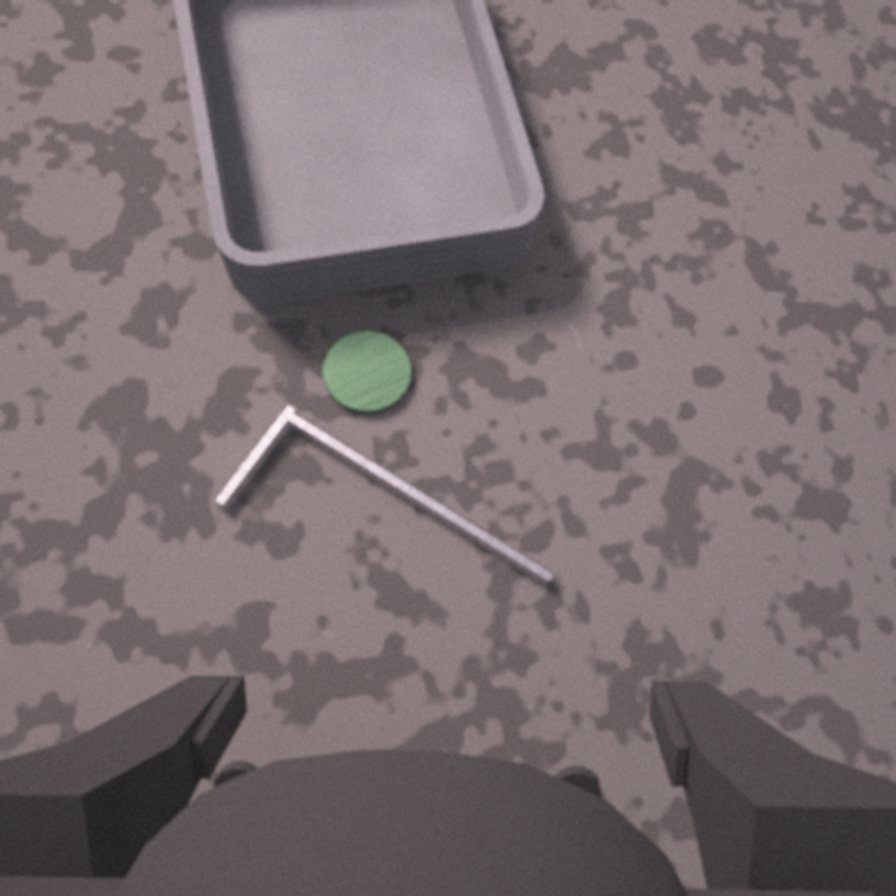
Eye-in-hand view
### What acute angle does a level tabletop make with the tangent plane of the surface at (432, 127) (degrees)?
0 deg.

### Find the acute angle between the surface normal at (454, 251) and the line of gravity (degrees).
90 deg.

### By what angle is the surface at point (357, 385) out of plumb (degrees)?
90 deg.

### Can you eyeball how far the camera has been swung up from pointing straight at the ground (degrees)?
19 deg.

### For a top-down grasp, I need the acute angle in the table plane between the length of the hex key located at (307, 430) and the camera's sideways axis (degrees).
32 deg.

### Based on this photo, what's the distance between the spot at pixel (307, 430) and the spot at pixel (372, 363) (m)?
0.022 m.

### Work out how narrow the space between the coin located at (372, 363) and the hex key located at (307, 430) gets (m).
0.007 m.

